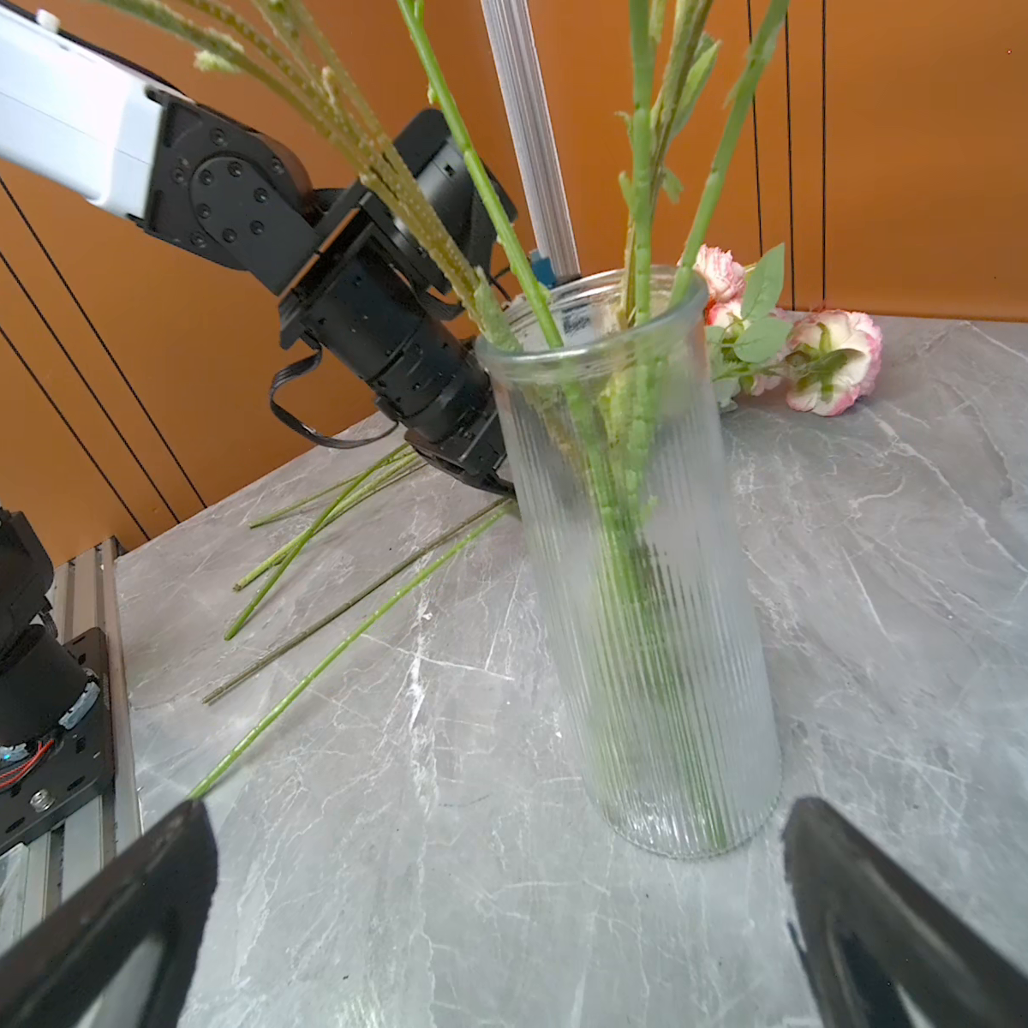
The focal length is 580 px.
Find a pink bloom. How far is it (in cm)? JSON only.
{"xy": [835, 391], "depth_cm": 43.0}
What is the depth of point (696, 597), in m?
0.18
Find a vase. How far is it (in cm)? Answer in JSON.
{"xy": [606, 404], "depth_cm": 15.2}
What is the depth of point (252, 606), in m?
0.47
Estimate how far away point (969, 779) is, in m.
0.22
